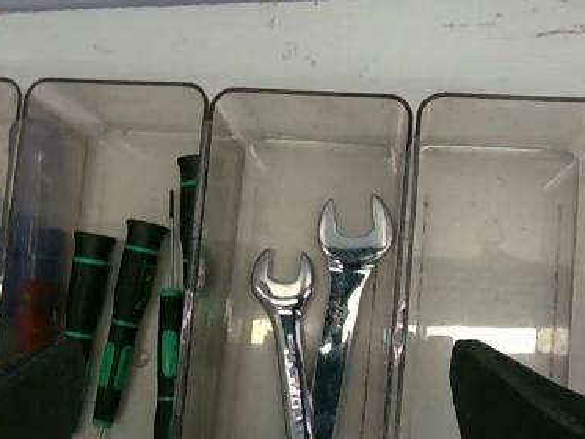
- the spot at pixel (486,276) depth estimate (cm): 26.7
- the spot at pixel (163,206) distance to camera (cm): 29.3
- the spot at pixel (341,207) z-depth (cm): 28.0
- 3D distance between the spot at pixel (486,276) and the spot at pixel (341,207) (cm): 7.1
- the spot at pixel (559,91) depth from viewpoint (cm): 27.7
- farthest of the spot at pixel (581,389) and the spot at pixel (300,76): spot at pixel (300,76)
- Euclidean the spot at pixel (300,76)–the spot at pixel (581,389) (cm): 18.4
